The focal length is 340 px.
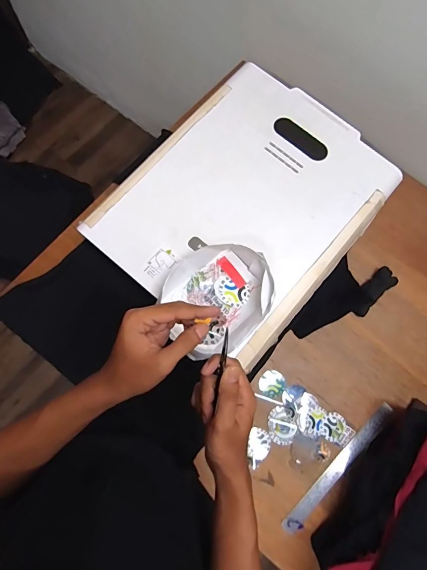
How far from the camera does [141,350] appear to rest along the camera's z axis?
1.162 ft

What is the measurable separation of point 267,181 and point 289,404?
1.512 ft

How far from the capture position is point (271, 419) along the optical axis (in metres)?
0.71

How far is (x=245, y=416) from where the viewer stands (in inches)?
15.02

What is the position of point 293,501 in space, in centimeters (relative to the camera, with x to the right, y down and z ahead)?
(16.0, 43.2, 67.8)

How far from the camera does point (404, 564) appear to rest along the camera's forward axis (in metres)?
0.53

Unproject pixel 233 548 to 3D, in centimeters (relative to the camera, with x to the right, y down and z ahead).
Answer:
(2.2, 29.1, 37.5)

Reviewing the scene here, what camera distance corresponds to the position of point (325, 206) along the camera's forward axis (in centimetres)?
64.2

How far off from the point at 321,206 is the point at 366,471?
0.51 m

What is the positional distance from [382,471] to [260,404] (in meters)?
0.24

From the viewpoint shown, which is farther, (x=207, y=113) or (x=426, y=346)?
(x=426, y=346)

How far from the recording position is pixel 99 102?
1798 millimetres

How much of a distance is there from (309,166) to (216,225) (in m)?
0.22

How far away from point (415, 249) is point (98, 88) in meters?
1.76

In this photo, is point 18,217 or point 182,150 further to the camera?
point 18,217

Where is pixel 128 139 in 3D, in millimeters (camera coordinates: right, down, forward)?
(-452, -775, 1802)

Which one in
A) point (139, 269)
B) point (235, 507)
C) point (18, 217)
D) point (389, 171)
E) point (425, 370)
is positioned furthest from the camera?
point (18, 217)

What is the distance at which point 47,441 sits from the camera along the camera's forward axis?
36.0 cm

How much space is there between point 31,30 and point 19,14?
0.291 ft

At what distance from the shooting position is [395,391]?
735mm

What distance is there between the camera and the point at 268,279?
556 mm

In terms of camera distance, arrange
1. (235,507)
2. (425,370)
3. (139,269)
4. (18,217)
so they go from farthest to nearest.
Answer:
(18,217) → (425,370) → (139,269) → (235,507)

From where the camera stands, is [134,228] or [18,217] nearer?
[134,228]
